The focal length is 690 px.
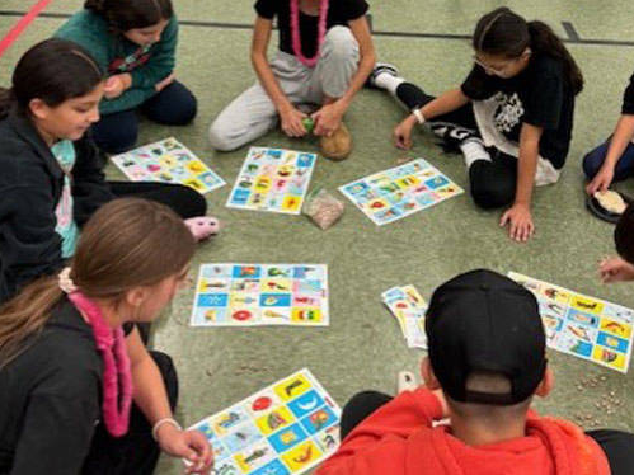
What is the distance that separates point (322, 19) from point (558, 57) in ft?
2.90

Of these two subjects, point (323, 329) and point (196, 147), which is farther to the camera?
point (196, 147)

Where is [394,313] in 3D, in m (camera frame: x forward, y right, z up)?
(2.01, 0.23, -0.22)

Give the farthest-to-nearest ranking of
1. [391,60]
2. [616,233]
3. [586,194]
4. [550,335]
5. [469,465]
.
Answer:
[391,60], [586,194], [550,335], [616,233], [469,465]

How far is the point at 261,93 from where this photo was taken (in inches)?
108

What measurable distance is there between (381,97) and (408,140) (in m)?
0.41

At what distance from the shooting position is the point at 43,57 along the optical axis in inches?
62.3

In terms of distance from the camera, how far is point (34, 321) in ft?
3.86

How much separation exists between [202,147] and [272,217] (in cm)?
50

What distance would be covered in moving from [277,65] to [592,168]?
4.16 ft

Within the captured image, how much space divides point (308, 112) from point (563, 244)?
1143 millimetres

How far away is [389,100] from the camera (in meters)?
2.93

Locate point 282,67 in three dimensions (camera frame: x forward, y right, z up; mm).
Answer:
(2728, -134, 668)

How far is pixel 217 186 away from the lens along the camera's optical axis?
247 cm

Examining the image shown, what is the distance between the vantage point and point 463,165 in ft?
8.49

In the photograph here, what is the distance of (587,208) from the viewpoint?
7.89 ft

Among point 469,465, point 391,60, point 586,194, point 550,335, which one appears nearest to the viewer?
point 469,465

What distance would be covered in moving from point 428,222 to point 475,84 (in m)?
0.53

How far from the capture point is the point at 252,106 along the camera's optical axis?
8.77ft

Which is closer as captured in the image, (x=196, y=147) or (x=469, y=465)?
(x=469, y=465)

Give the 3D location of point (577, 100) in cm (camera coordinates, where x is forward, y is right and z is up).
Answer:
(294, 113, 59)

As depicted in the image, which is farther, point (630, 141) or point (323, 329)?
point (630, 141)

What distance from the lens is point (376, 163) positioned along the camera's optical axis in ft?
8.53
